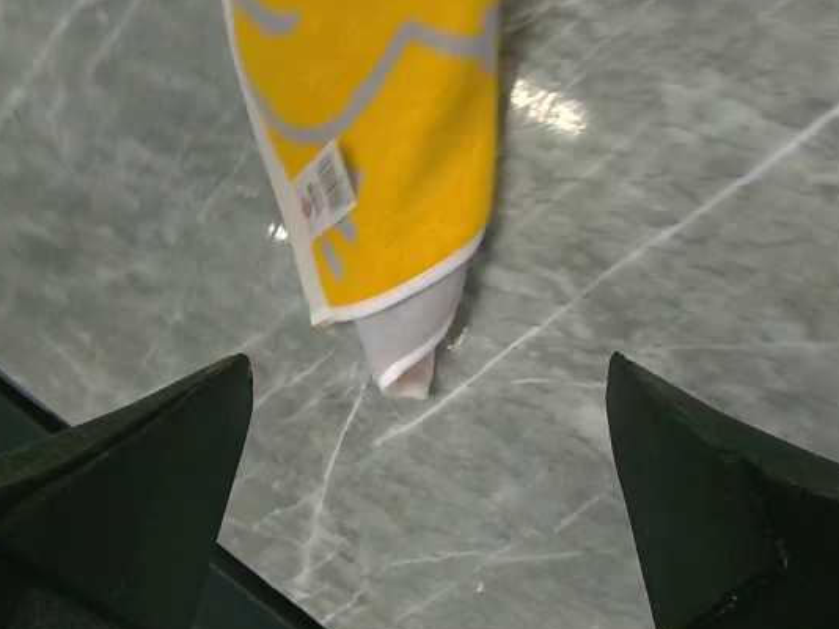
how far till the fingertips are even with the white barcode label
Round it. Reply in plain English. The approach depth from the fingertips to the white barcode label is about 12 centimetres.
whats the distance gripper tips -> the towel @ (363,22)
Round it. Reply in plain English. Right now, the towel is 16 centimetres from the gripper tips.
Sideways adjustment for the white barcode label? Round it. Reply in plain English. To be in line with the white barcode label, the fingertips should slide 5 centimetres to the left.
